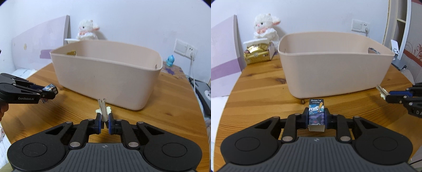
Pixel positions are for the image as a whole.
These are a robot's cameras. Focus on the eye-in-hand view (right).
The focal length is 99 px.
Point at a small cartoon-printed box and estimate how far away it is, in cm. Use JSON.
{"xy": [316, 106], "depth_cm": 13.9}
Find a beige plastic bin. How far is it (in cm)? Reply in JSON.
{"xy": [335, 74], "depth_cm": 18.2}
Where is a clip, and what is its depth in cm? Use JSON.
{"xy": [381, 91], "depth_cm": 18.2}
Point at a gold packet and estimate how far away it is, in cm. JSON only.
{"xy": [255, 54], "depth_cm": 36.3}
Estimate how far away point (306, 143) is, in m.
0.06
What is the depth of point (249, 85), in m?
0.27
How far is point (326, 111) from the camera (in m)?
0.13
